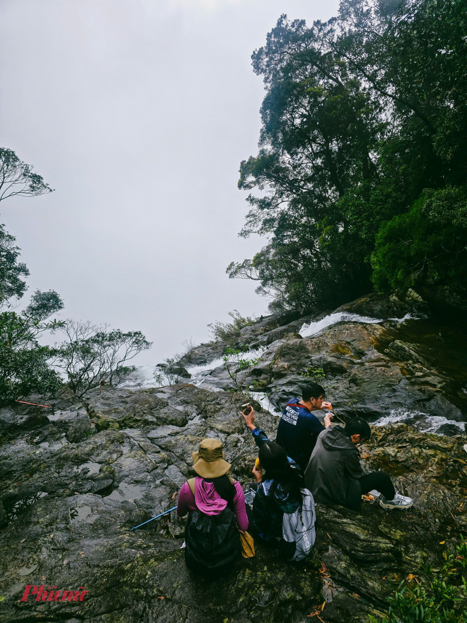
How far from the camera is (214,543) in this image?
7.22ft

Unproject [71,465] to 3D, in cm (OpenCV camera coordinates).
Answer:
(-362, 344, 540)

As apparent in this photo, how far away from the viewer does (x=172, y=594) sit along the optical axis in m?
2.27

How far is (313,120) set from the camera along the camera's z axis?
16266 millimetres

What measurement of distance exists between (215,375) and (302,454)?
15.9 meters

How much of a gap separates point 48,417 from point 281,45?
2467 centimetres

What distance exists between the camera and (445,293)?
9984 millimetres

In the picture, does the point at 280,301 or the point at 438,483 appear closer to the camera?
the point at 438,483

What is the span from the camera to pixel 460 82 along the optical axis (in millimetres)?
7402

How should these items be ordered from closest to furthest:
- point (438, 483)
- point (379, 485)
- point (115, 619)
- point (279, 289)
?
point (115, 619), point (379, 485), point (438, 483), point (279, 289)

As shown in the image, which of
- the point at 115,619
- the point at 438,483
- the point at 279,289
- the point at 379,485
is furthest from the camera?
the point at 279,289

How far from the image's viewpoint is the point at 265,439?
2586 millimetres

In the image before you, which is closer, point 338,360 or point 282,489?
point 282,489

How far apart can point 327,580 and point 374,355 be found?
828cm

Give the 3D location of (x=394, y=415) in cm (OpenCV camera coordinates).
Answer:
(457, 295, 687)

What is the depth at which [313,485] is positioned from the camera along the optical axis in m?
3.01

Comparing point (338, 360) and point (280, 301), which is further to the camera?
point (280, 301)

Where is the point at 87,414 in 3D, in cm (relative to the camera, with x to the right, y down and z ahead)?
(-549, 386, 909)

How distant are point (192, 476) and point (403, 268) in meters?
11.4

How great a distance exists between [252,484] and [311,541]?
45.8 inches

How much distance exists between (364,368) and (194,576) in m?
7.83

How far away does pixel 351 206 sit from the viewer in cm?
1240

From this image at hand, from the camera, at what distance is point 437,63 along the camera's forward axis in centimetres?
788
